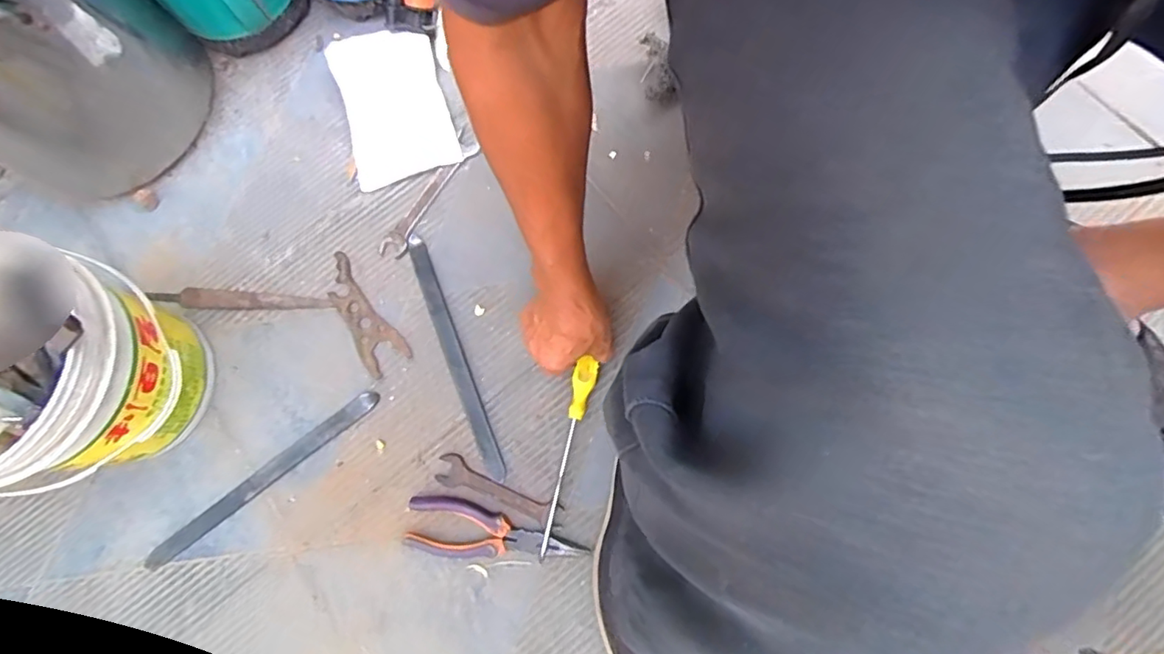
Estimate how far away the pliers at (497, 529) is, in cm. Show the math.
Edges: (409, 502), (589, 553)
Actual span across the view ≈ 19.0 cm
Span in the image = √((589 − 409)² + (553 − 502)²) = 187 px
Focal length ≈ 590 px
Distance = focal length × actual span ÷ span in the image = 590 × 19.0 ÷ 187 = 59.9 cm
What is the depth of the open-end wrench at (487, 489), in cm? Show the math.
Edges: (439, 458), (548, 504)
Actual span across the view ≈ 12.2 cm
Span in the image = √((548 − 439)² + (504 − 458)²) = 118 px
Distance = focal length × actual span ÷ span in the image = 590 × 12.2 ÷ 118 = 61.0 cm
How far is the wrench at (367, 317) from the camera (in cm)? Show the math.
Edges: (338, 251), (407, 359)
Actual span across the view ≈ 14.7 cm
Span in the image = √((407 − 338)² + (359 − 251)²) = 128 px
Distance = focal length × actual span ÷ span in the image = 590 × 14.7 ÷ 128 = 67.8 cm
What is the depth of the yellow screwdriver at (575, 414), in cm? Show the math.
Edges: (590, 356), (539, 560)
Actual span across the view ≈ 21.7 cm
Span in the image = √((590 − 539)² + (560 − 356)²) = 210 px
Distance = focal length × actual span ÷ span in the image = 590 × 21.7 ÷ 210 = 61.0 cm
